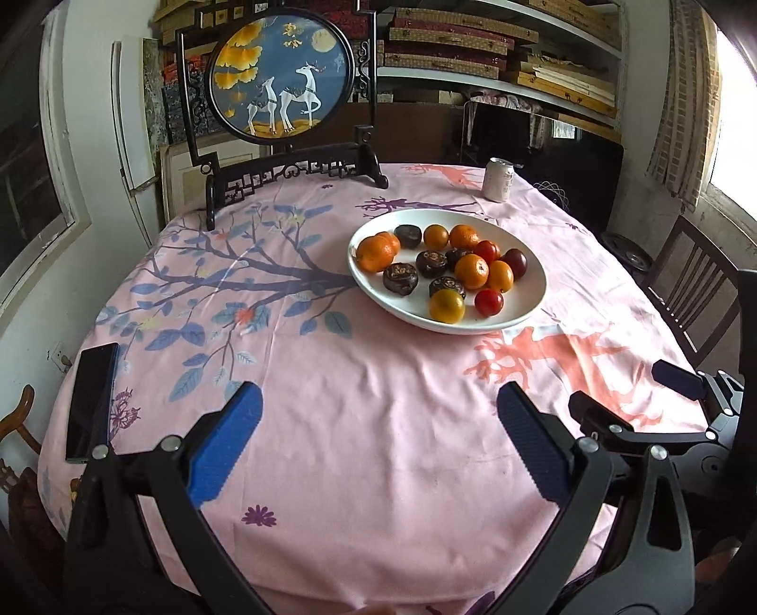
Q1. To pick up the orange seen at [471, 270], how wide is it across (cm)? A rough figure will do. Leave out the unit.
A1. 4

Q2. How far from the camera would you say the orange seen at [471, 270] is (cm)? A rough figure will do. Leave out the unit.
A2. 32

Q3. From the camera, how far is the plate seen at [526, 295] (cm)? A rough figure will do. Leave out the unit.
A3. 32

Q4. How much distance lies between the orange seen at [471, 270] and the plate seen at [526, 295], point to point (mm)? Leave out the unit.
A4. 81

